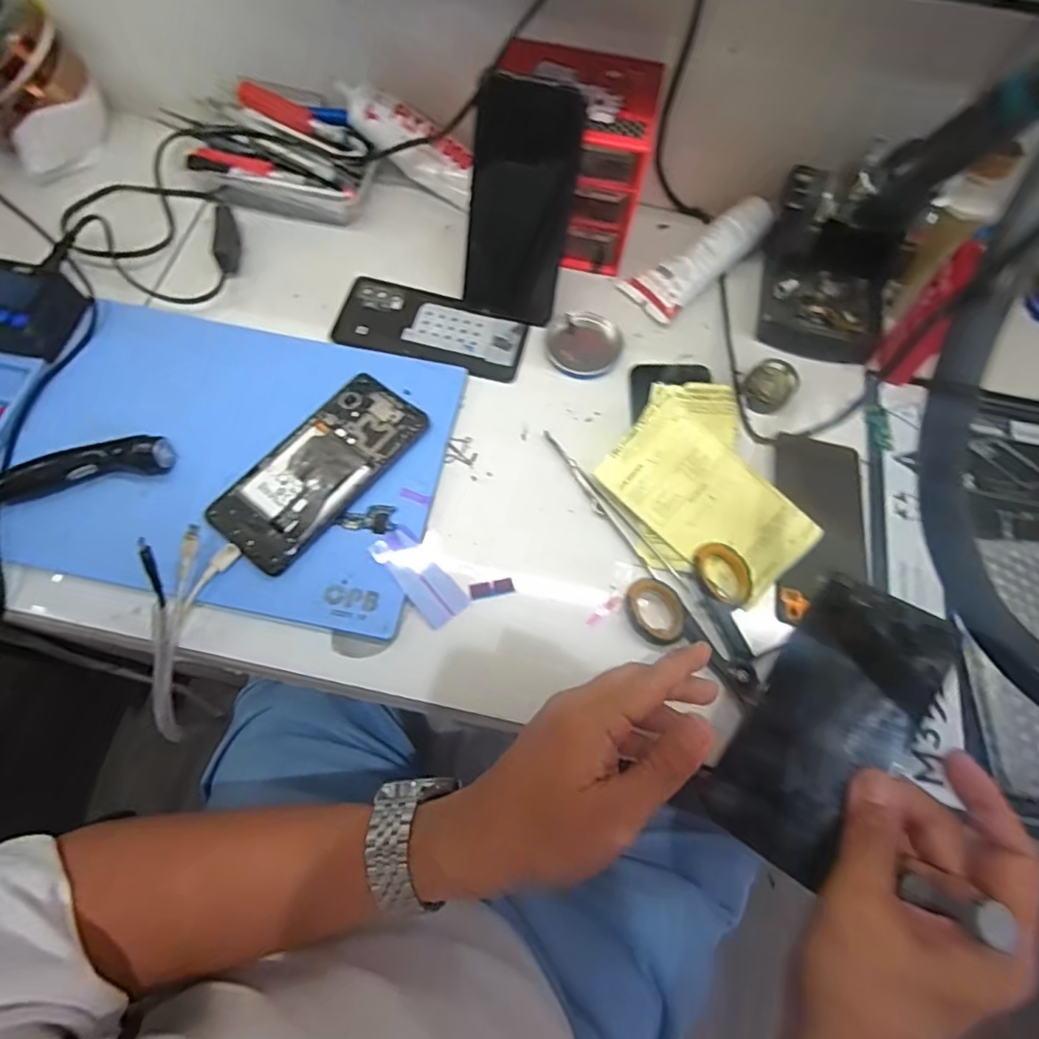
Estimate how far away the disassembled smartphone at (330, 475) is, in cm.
42.1
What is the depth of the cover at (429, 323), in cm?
49.0
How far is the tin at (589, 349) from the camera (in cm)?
48.5
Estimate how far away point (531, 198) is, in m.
0.44
